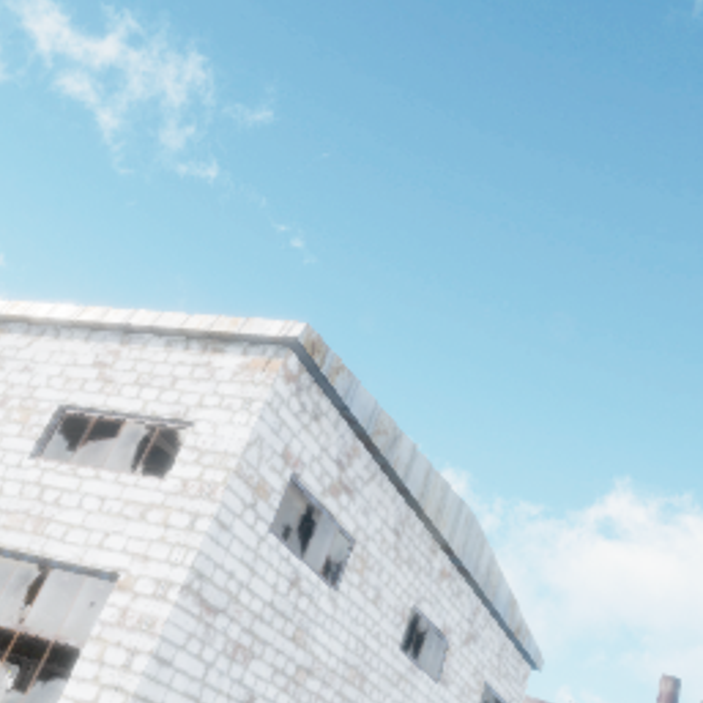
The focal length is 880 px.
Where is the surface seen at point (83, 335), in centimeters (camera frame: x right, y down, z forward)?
(-477, -29, 1668)

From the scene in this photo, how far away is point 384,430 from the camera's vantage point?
17.2 m

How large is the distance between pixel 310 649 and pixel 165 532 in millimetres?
4214

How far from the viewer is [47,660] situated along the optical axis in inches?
1354

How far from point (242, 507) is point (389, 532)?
17.7 feet

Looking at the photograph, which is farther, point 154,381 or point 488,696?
point 488,696

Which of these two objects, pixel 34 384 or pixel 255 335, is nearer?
pixel 255 335

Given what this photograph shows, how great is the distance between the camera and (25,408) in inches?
633

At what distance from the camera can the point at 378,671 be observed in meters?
18.5

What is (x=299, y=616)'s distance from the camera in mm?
15537

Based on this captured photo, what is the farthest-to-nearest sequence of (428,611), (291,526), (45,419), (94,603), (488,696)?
(94,603) > (488,696) > (291,526) > (428,611) > (45,419)

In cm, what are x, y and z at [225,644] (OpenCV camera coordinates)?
(-181, 445, 1374)

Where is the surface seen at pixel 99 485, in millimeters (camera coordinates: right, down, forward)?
(-3849, 2119, 14398)

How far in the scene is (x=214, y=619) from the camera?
529 inches

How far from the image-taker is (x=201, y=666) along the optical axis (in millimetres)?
13259

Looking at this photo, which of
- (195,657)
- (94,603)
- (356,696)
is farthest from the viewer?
(94,603)

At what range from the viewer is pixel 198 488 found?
13.6 metres

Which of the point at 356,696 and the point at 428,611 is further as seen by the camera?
the point at 428,611

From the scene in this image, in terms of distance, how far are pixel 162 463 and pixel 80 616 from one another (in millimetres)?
15009

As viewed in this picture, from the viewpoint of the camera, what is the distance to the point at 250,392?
14.3 meters

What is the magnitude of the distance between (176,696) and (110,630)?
131cm

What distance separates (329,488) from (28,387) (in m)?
5.64

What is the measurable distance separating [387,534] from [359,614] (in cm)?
169
